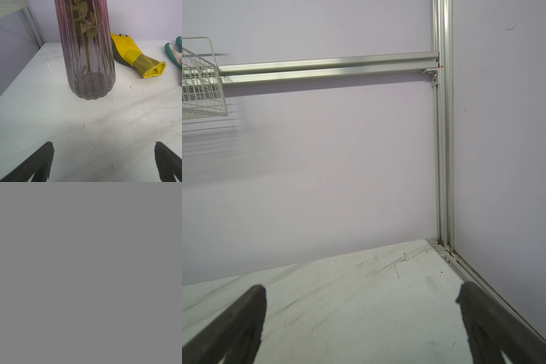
Work out how far left or right the yellow glove at (x=138, y=56) is from the claw.
=> Looks like 8.3cm to the right.
How far ahead of the fingertips is the yellow glove at (x=138, y=56), measured along the gripper's pointing direction?
=> 20.0cm from the fingertips.
Where does the yellow glove at (x=138, y=56) lie vertically with respect to the gripper's line of approach, according to the wrist camera?
=> Looks like 4.1cm up.
